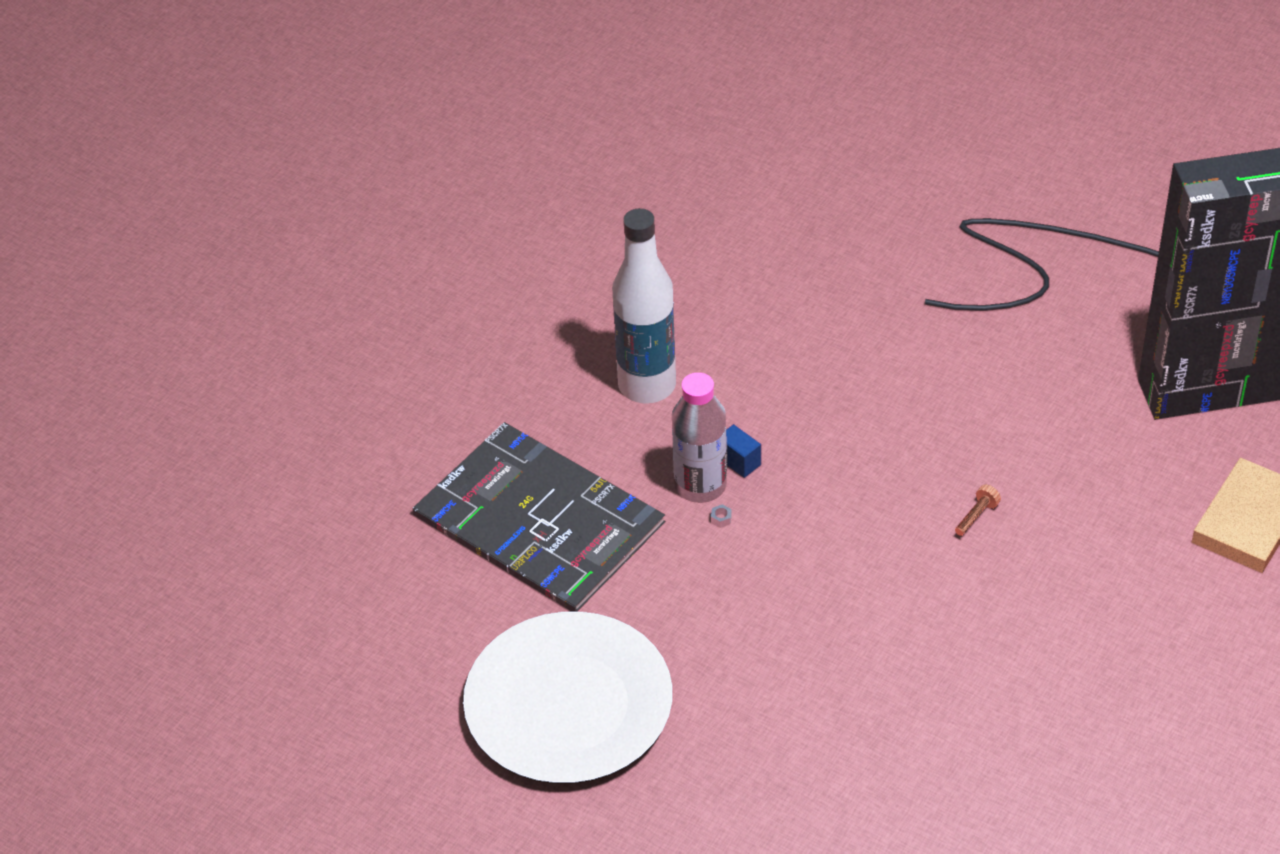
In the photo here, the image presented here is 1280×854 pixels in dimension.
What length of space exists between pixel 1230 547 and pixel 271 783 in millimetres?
929

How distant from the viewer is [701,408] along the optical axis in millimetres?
2411

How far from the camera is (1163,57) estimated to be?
2918mm

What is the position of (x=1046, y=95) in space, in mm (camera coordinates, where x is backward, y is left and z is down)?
(-2882, -463, -378)

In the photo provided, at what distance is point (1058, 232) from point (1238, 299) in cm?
33.3

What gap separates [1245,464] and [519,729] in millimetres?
760

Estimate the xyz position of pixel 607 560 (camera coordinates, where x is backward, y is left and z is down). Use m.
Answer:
(-2.438, 0.031, 0.129)

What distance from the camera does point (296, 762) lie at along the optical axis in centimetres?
230.8

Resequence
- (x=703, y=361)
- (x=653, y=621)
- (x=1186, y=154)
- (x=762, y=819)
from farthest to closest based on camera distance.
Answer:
(x=1186, y=154), (x=703, y=361), (x=653, y=621), (x=762, y=819)

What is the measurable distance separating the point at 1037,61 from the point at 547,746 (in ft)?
3.570

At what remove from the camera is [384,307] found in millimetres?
2694

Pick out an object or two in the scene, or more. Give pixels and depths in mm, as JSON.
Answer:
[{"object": "plate", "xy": [568, 696], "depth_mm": 2341}, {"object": "nut", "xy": [721, 511], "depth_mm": 2482}]

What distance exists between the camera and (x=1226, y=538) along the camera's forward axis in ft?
7.929

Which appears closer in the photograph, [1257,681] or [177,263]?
[1257,681]

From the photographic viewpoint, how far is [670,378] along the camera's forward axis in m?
2.579

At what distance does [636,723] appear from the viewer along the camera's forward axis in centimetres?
231.1

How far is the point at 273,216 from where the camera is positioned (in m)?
2.794

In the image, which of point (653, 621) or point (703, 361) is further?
point (703, 361)
